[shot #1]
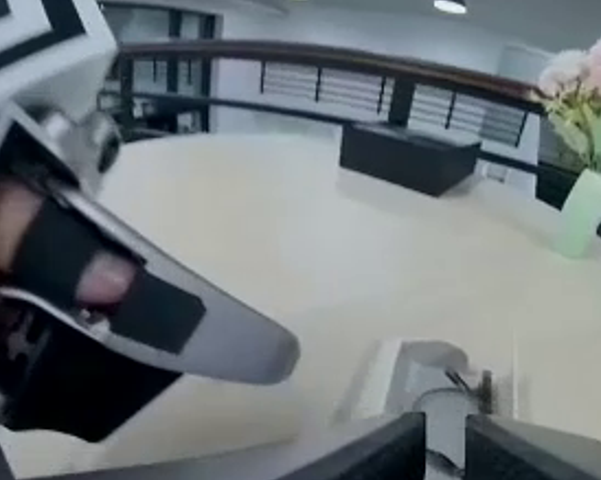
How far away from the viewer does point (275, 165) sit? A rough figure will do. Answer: 60 centimetres
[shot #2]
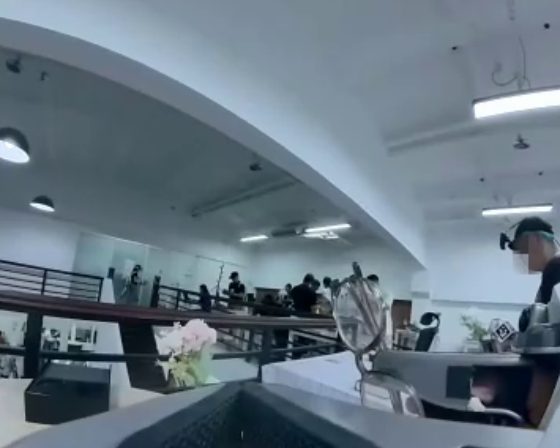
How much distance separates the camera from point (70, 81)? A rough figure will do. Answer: 207 centimetres
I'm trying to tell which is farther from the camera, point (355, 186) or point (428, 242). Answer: Point (428, 242)
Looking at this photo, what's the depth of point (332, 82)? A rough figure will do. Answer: 258 centimetres
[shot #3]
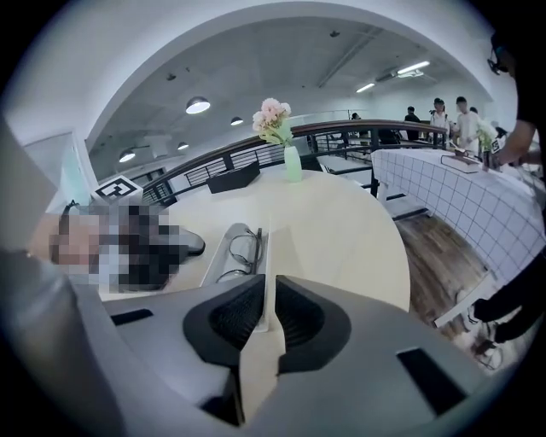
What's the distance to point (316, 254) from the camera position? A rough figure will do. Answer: 17 centimetres
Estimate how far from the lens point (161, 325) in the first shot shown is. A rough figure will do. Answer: 10 centimetres
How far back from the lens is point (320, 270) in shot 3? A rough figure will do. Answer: 15 centimetres
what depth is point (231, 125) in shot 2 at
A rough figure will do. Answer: 147 centimetres
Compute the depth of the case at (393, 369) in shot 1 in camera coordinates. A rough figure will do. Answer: 19 centimetres
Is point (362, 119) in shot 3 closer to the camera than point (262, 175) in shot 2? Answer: Yep
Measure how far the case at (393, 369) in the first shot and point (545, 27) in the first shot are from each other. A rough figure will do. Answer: 582 centimetres
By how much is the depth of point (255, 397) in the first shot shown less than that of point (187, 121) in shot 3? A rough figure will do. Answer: 351 centimetres
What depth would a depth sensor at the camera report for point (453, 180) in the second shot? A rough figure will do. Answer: 411 centimetres
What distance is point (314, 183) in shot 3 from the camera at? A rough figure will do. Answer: 41 centimetres
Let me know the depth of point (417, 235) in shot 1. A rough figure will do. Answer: 39 centimetres
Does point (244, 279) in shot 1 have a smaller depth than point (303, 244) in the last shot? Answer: Nope
